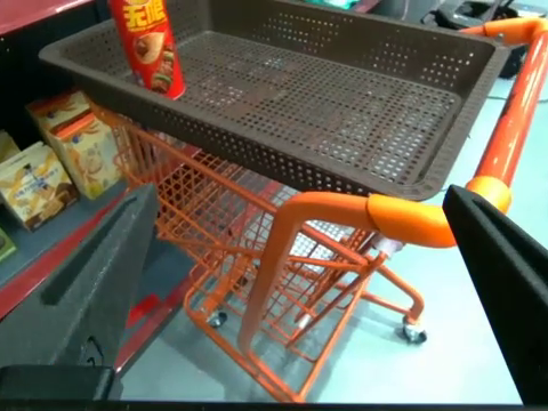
Estimate the true distance between the can at (x=147, y=46) and the tray at (x=371, y=126). Measure in cm. A rough figure will do.
Answer: 30 cm
Which of the can at (x=147, y=46) and the surface at (x=23, y=185) is at the greater distance from the camera?
Answer: the surface at (x=23, y=185)
What depth would a depth sensor at the camera report for the tray at (x=371, y=126) (cm)? A rough figure will do.
Answer: 49 cm
From where this photo was taken, how far away is the surface at (x=459, y=66) (cm)? A rough figure will do.
Answer: 51 cm
Which is nearest the camera out of the surface at (x=545, y=266) and the surface at (x=62, y=63)?
Answer: the surface at (x=545, y=266)
Estimate how far from the lens the surface at (x=281, y=223) is. Measure in cm. A rough figure will do.
Answer: 37 cm
If I drew a straight line from the surface at (x=459, y=66) to the surface at (x=545, y=266), how long would it be (cm)? A rough figure will do.
Answer: 51 cm
